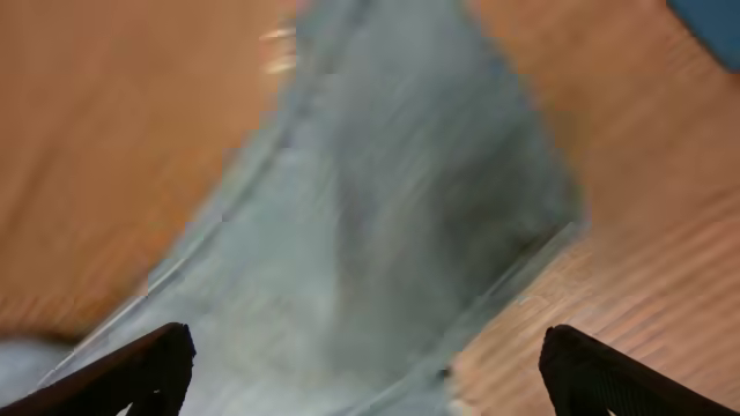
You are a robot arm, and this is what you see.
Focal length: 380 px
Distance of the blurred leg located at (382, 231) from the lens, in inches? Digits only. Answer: 8.8
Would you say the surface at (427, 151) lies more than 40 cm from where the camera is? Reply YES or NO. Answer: NO
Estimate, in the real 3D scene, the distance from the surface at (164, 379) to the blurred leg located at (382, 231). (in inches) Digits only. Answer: 6.0
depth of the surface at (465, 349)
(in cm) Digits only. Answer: 23.3
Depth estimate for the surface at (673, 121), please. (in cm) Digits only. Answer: 18.6
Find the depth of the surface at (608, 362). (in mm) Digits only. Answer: 70
